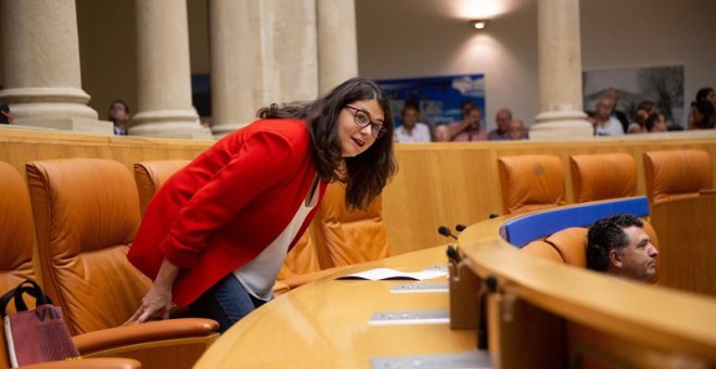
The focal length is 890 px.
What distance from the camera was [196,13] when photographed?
11805 mm

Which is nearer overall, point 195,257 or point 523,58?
point 195,257

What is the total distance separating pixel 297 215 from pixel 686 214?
15.4ft

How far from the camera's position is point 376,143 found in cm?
305

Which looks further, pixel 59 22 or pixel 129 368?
pixel 59 22

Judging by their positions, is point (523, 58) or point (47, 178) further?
point (523, 58)

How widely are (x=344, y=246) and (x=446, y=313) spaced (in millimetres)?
2750

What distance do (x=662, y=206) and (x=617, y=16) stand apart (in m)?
5.65

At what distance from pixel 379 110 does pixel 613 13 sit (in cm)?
968

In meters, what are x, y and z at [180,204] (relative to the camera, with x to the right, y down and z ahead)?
(-0.54, 0.06, 2.74)

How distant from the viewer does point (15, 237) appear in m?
2.47

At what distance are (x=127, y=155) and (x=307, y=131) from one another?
124 centimetres

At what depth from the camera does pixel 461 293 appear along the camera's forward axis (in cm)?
194

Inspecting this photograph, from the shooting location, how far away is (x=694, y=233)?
6746mm

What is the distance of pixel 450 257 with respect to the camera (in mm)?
2031

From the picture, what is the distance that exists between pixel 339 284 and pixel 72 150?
1176 millimetres

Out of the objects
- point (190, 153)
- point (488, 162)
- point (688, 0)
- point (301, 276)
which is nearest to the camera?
point (301, 276)

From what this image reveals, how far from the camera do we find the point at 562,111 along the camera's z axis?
27.3 feet

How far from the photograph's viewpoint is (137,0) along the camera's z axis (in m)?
5.75

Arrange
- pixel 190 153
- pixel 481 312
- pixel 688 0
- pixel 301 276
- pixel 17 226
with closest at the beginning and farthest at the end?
pixel 481 312, pixel 17 226, pixel 301 276, pixel 190 153, pixel 688 0

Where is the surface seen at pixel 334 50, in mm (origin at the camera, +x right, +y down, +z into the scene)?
(-202, -1161, 7746)

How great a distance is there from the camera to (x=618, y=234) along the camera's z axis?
141 inches

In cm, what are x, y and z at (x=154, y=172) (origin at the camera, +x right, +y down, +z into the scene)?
(-76, -5, 336)
